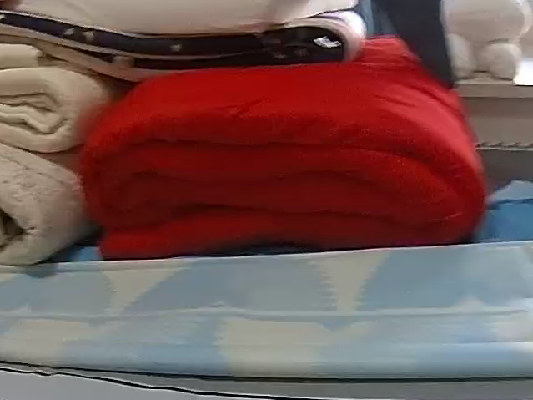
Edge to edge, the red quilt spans 244 millimetres.
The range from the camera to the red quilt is 770 millimetres.
